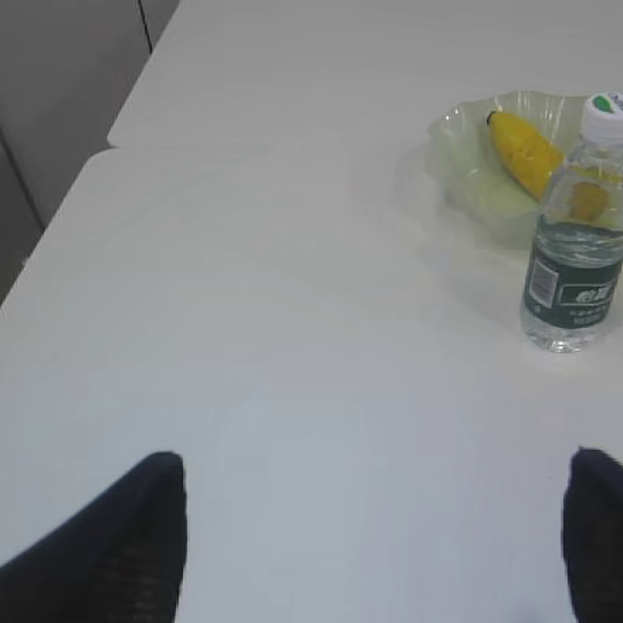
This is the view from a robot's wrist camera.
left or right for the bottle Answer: Right
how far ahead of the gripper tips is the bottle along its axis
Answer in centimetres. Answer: 31.9 cm
